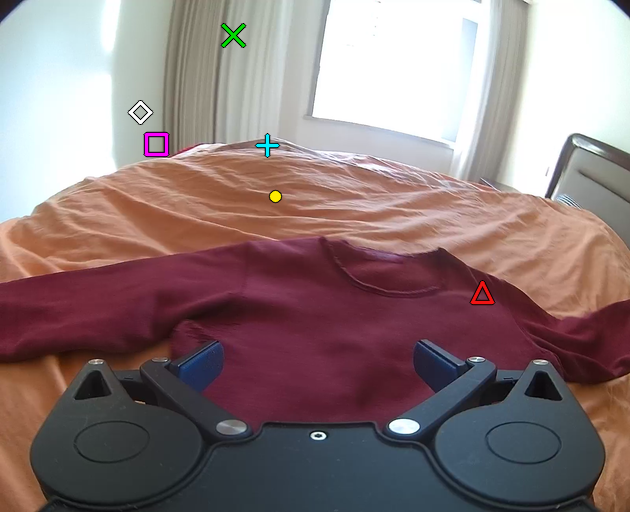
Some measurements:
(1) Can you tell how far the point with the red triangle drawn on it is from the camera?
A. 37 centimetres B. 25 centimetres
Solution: A
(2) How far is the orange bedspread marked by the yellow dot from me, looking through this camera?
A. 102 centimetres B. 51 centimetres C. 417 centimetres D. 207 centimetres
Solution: B
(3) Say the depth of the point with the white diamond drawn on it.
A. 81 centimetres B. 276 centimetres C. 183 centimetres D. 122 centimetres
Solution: C
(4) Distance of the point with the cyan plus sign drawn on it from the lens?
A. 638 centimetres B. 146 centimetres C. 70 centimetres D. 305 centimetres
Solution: C
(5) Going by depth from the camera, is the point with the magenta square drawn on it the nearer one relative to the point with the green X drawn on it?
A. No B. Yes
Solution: A
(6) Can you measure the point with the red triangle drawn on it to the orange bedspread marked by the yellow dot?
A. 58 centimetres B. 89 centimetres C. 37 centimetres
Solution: C
